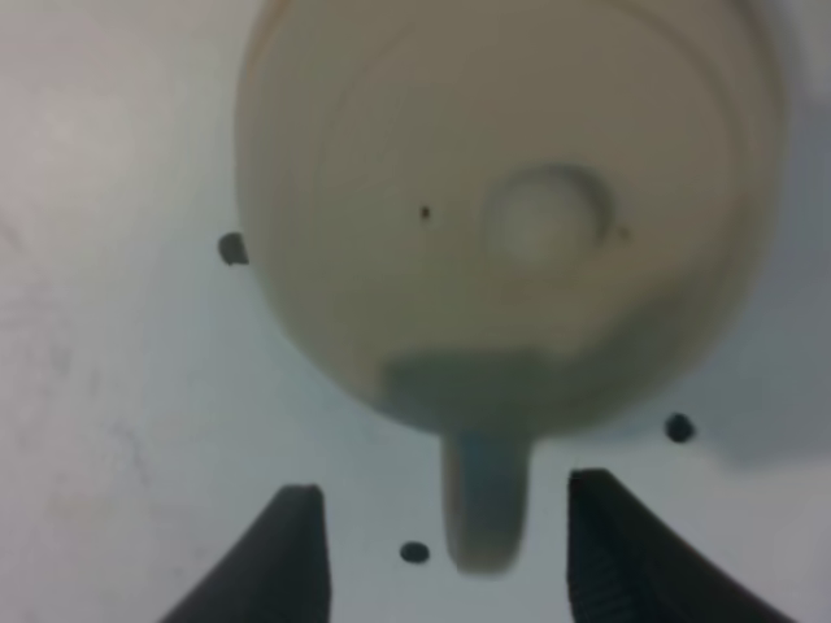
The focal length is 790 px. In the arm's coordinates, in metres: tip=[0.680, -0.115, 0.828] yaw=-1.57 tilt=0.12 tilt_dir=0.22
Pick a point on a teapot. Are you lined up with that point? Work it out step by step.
Teapot: at (505, 196)
Going straight down, the gripper lands at: (427, 368)
Offset right in the picture ≈ 0.015 m
Offset up in the picture ≈ 0.040 m
Picture right, in the arm's axes = (cos(yaw), sin(yaw)) = (cos(-1.57), sin(-1.57)) = (0.001, -1.000)
Picture up, in the arm's axes = (-sin(yaw), cos(yaw)) = (1.000, 0.001)
Move = offset right · picture right + offset up · picture up = 0.015 · (0.001, -1.000) + 0.040 · (1.000, 0.001) = (0.040, -0.015) m
Target = tip + move = (0.680, -0.115) + (0.040, -0.015) = (0.720, -0.130) m
Length of the move = √(0.040² + (-0.015)²) = 0.043 m
Lined up (within 0.02 m)? 0.043 ≥ 0.02, so no
